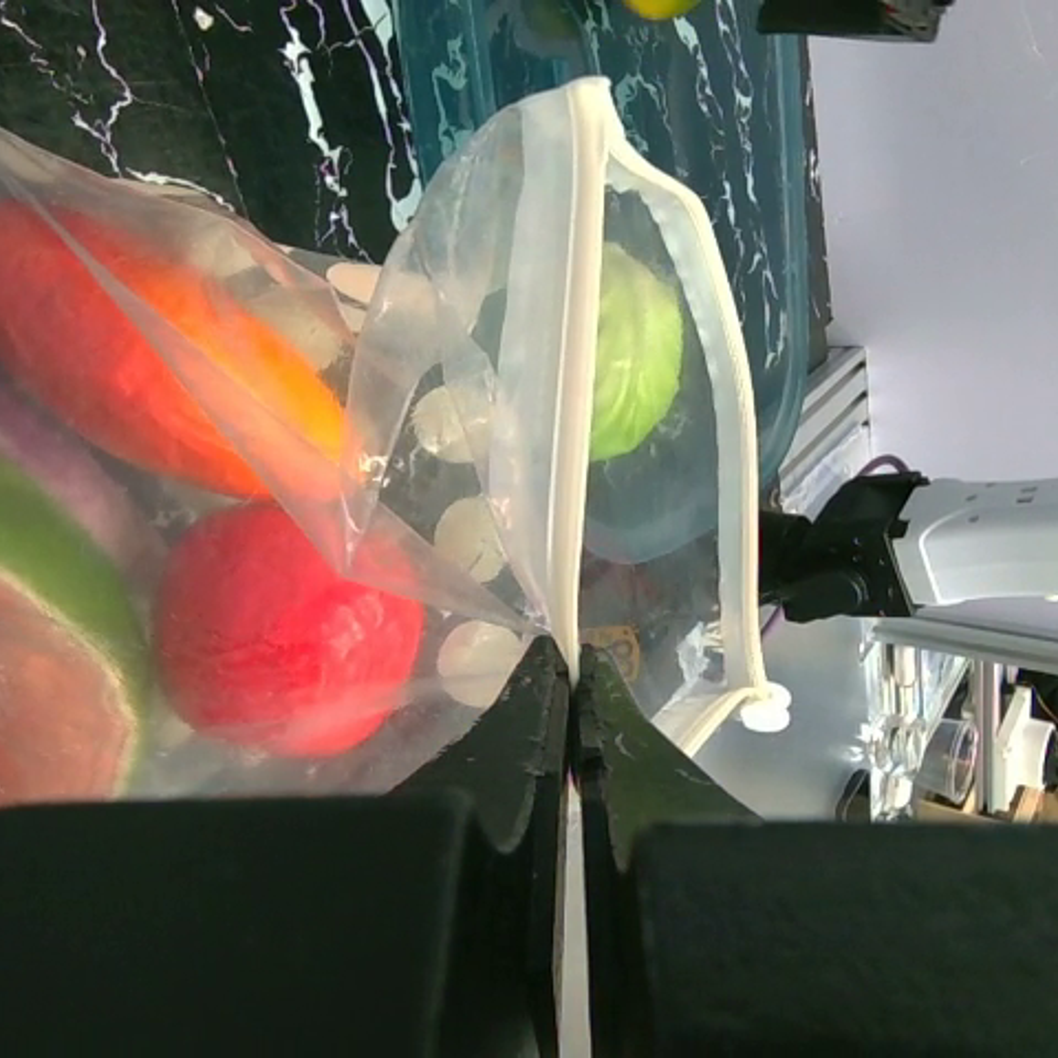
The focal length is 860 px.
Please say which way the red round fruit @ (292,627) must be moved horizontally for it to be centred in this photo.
right

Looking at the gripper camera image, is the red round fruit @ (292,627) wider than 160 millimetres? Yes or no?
No

